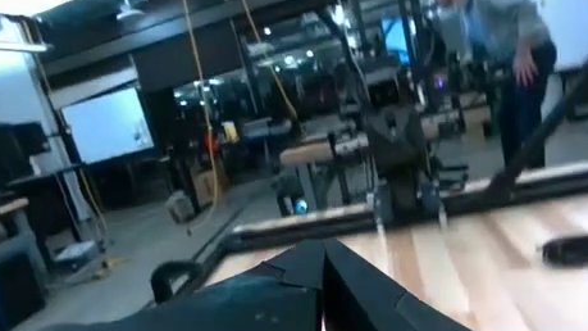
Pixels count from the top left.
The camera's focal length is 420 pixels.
What distance is the point at [505, 241] from the camera at? [feet] 2.0
What distance is the point at [342, 240] from the camera at? [feet] 2.5
What distance is the point at [178, 67] from the camera at? [feet] 15.2
What distance is the point at [173, 235] from the camera at? [feet] 12.9
What distance is the point at [26, 277] from the camera at? [feet] 9.6
What distance is the point at [204, 181] from the camera at? [feet] 15.1
Estimate the real-world distance between the point at [505, 241] and the point at [195, 230]. [feet] 11.7
